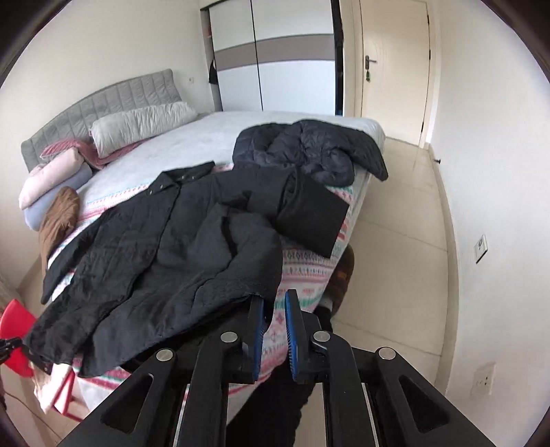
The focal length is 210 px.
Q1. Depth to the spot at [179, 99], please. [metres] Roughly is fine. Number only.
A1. 1.77

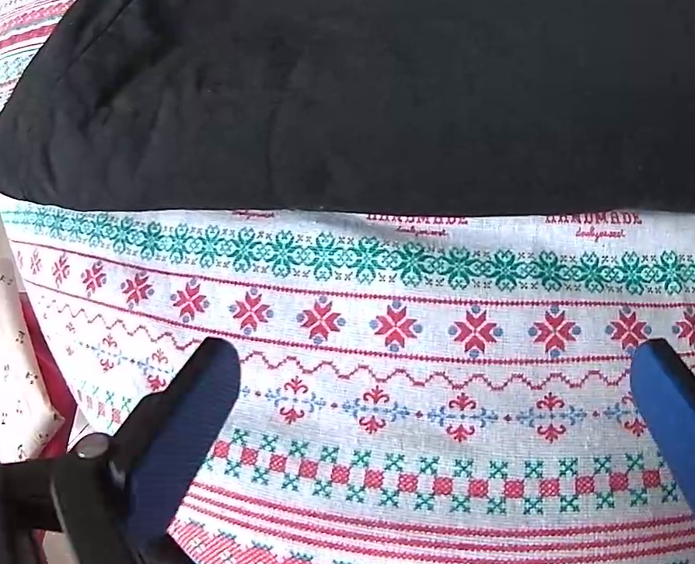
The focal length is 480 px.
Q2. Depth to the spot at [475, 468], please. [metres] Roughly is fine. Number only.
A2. 0.16

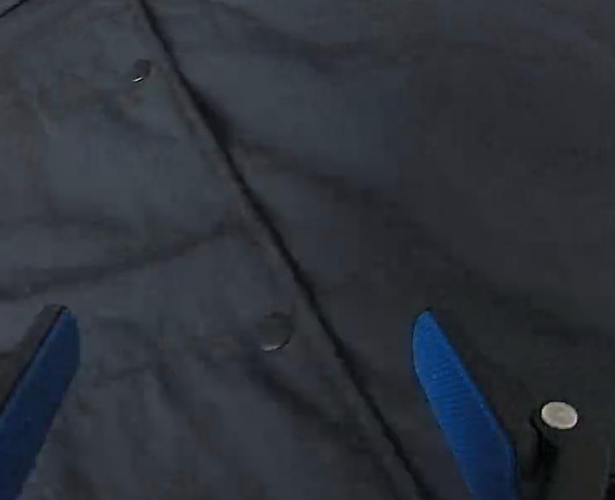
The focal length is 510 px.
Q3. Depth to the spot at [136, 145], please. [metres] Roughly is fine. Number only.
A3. 0.25

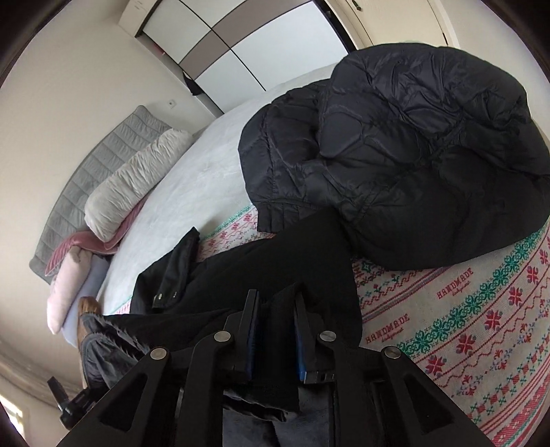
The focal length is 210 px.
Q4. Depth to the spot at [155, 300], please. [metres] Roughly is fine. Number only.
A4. 0.32

